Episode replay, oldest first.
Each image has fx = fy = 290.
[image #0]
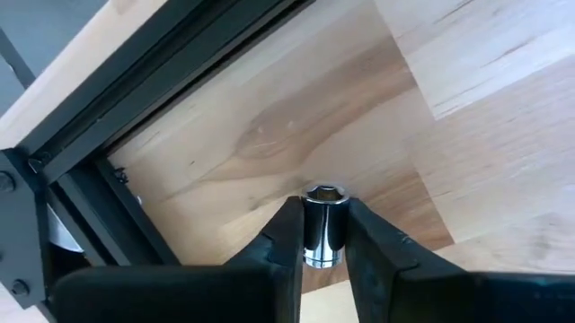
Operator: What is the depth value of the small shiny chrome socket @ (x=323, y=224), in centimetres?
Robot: It's 9.2 centimeters away.
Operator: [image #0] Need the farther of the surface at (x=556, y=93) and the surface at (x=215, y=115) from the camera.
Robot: The more distant is the surface at (x=215, y=115).
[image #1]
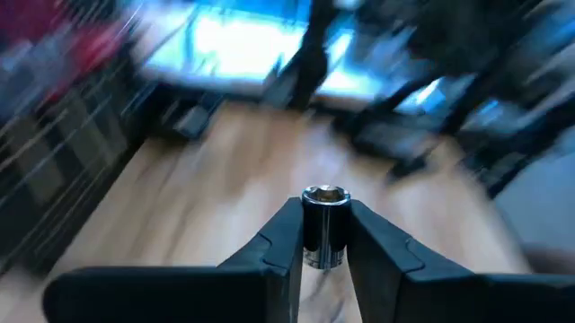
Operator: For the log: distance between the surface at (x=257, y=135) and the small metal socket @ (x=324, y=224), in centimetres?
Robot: Around 50.7 centimeters, point to point.
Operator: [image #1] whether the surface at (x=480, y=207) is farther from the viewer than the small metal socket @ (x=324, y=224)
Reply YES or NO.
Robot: YES
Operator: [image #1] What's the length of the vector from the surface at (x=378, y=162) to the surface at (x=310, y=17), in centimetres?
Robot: roughly 31.4 centimeters
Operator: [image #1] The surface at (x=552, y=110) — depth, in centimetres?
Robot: Roughly 67.8 centimeters from the viewpoint.
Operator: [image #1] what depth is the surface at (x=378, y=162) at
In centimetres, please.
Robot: That's 58.4 centimeters.
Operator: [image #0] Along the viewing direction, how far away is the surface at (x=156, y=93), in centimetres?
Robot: 9.7 centimeters from the camera.
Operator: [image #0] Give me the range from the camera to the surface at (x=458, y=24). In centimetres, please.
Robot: It's roughly 7.9 centimeters from the lens.
